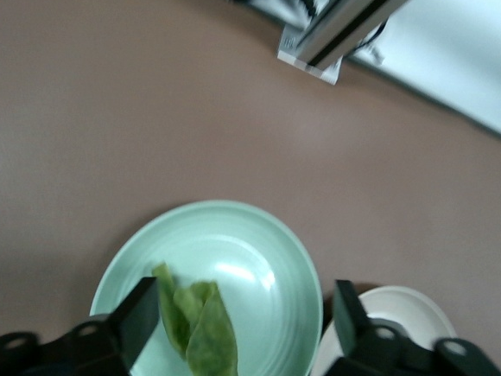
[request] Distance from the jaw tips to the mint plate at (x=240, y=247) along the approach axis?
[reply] I'd say 4.8in.
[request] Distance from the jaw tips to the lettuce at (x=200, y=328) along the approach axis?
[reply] I'd say 2.4in.
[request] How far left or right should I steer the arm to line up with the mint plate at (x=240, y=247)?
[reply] From here, 0.5in to the left.
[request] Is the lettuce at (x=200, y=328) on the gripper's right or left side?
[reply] left
